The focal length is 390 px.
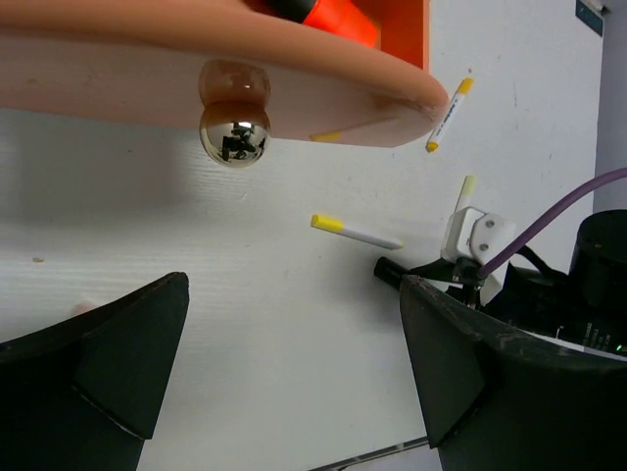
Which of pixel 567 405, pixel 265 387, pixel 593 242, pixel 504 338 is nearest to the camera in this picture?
pixel 567 405

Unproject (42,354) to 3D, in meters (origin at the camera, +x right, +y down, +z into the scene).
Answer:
(-0.049, 0.021, 0.071)

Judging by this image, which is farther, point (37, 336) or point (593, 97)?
point (593, 97)

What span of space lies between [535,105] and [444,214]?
0.918 ft

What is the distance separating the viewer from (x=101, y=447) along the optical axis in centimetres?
8.8

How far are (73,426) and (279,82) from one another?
0.09m

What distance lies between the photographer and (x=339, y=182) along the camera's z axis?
40.2 centimetres

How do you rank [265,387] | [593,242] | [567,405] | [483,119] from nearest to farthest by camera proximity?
1. [567,405]
2. [593,242]
3. [265,387]
4. [483,119]

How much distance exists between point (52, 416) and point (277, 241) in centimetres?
29.8

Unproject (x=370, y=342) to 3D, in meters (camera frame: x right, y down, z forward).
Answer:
(0.072, 0.116, 0.431)

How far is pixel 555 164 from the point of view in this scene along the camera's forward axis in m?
0.64

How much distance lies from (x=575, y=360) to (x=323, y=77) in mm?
82

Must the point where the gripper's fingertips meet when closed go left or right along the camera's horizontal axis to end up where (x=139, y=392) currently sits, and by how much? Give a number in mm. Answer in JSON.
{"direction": "left", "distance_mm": 41}

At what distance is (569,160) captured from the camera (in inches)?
26.08

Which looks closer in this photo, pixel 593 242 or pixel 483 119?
pixel 593 242

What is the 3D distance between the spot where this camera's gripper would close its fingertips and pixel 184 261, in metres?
0.20

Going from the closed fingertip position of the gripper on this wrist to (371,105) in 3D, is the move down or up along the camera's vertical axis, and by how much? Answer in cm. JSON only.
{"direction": "up", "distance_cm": 5.9}

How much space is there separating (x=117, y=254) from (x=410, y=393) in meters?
0.37

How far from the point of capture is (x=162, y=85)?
0.11 meters

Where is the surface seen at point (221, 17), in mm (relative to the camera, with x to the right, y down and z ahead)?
(-17, -45, 78)

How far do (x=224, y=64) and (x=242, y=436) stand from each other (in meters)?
0.35

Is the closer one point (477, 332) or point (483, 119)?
point (477, 332)

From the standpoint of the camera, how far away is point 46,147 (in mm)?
268

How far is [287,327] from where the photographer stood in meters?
0.38

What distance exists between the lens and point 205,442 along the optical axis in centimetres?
33.5

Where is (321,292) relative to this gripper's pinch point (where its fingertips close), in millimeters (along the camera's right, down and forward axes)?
(21, 38, 245)

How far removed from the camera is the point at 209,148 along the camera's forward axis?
0.401 ft
